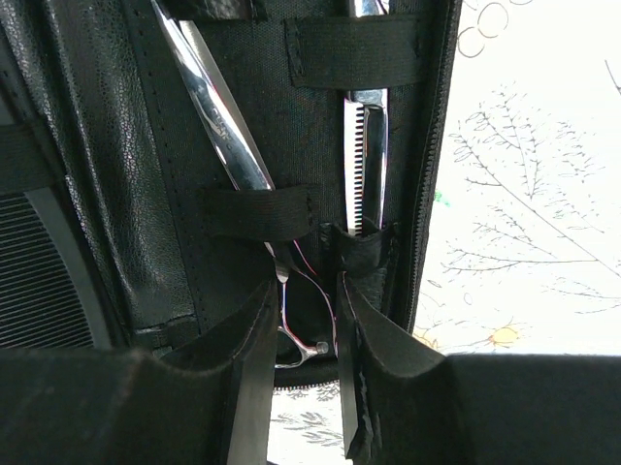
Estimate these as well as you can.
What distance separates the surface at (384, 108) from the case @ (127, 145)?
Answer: approx. 0.079 meters
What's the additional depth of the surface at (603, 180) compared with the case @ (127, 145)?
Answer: approx. 0.025 meters
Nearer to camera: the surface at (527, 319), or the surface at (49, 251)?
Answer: the surface at (49, 251)
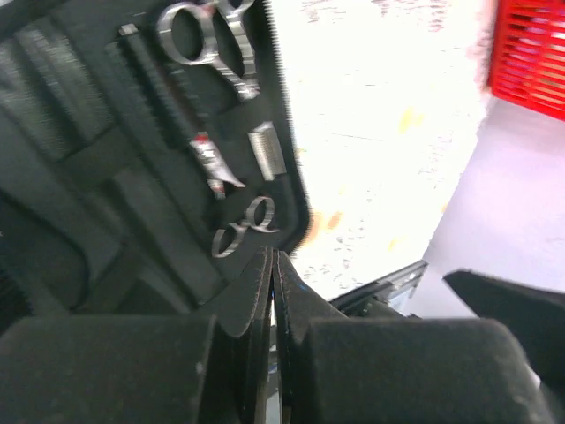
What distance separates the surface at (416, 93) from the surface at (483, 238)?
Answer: approx. 0.457 meters
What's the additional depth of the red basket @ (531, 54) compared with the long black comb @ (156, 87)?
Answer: approx. 0.305 meters
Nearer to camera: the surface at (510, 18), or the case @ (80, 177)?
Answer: the case @ (80, 177)
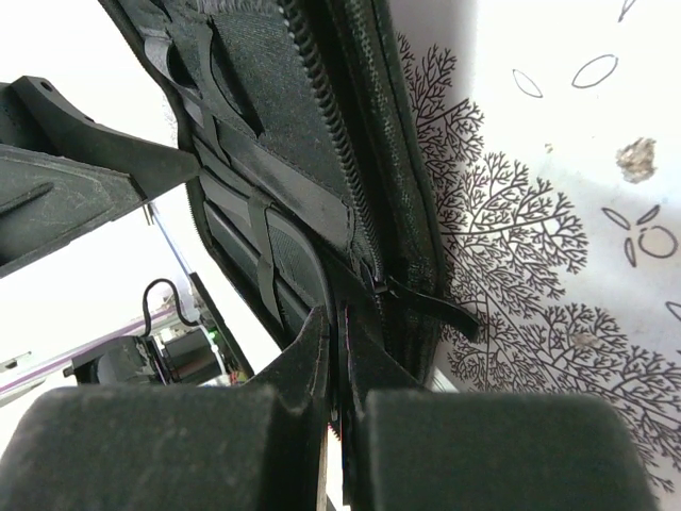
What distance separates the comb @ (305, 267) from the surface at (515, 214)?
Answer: approx. 0.095 meters
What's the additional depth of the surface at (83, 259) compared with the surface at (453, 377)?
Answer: approx. 0.535 meters
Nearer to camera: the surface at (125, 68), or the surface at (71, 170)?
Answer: the surface at (71, 170)
